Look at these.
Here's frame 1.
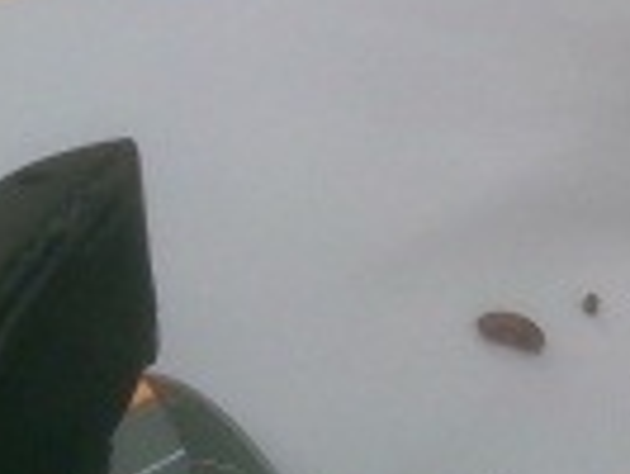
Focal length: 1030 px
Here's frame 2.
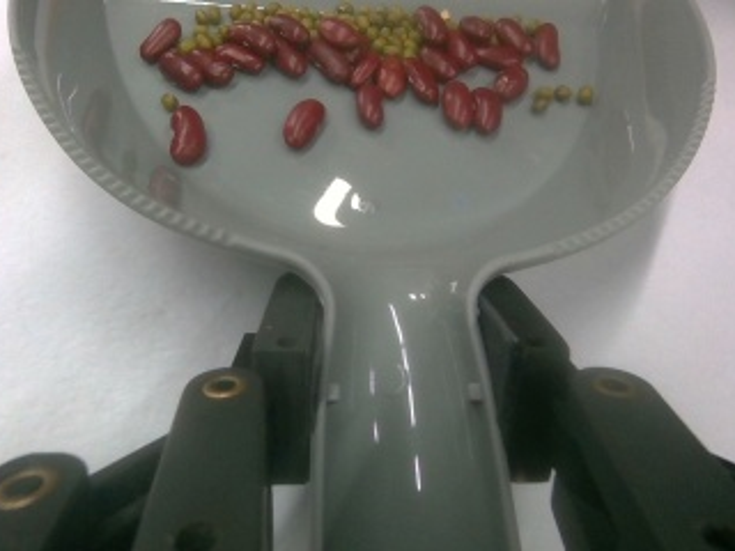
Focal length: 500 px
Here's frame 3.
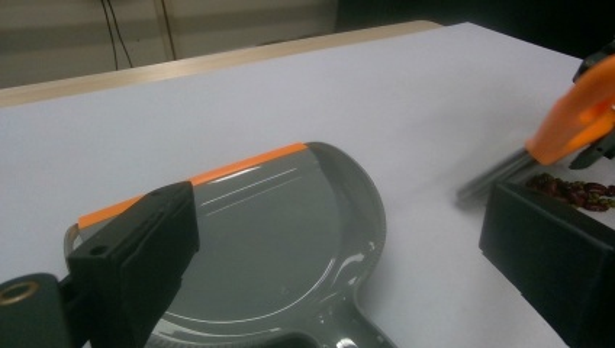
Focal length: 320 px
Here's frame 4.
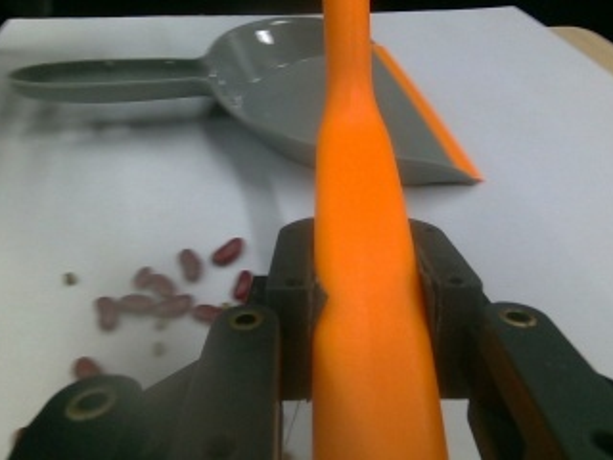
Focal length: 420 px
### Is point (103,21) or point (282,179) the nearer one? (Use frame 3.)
Point (282,179).

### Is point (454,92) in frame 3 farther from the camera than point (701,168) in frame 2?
Yes.

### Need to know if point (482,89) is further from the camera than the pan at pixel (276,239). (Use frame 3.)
Yes.

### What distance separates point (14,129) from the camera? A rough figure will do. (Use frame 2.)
151 millimetres.

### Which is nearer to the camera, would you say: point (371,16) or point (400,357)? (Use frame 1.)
Point (400,357).

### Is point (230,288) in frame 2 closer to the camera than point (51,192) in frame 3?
Yes.

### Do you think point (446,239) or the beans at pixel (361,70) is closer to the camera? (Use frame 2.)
Point (446,239).

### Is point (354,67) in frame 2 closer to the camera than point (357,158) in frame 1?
Yes.

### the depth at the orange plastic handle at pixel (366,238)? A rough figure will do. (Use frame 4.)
85 millimetres.

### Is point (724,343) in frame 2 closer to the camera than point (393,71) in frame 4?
Yes.

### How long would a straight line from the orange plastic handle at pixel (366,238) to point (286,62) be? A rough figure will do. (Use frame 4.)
268 millimetres.

